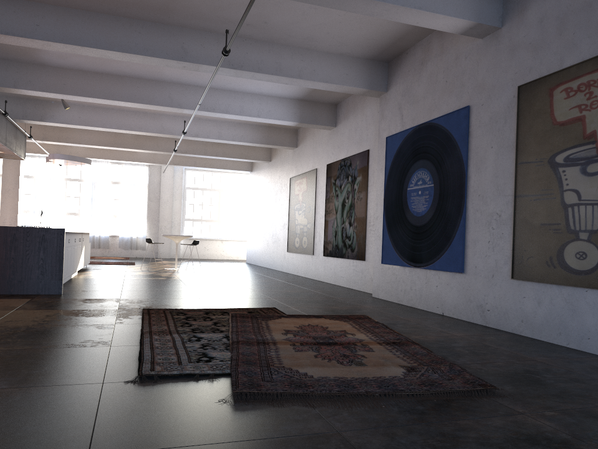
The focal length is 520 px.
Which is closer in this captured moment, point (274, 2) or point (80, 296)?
point (274, 2)

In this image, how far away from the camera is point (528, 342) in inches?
199

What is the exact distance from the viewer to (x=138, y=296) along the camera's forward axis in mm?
7624

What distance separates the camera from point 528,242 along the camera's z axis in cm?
544

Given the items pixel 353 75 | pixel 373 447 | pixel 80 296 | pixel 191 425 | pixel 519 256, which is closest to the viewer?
pixel 373 447

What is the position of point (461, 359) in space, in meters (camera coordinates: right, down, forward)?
(1.14, 1.00, 4.20)

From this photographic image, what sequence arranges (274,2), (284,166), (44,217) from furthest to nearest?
(44,217) → (284,166) → (274,2)

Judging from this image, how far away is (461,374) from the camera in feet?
11.7

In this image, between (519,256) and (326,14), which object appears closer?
(519,256)

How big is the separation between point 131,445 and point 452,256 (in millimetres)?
5187

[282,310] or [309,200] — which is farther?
[309,200]

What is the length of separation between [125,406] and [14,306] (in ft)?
14.1

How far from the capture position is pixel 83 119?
40.7 feet

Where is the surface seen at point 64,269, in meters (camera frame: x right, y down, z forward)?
(-4.30, 0.57, 8.67)

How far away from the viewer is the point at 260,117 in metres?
10.9

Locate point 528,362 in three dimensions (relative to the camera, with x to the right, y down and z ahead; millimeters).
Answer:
(1678, 1022, 4187)

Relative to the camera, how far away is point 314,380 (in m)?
3.29

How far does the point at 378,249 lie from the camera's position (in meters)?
8.77

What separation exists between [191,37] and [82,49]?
1519 mm

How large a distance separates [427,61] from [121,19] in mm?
4405

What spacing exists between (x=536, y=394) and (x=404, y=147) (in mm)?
5337

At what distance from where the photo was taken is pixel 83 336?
4.54 meters

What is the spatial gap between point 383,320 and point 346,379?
2.87 metres
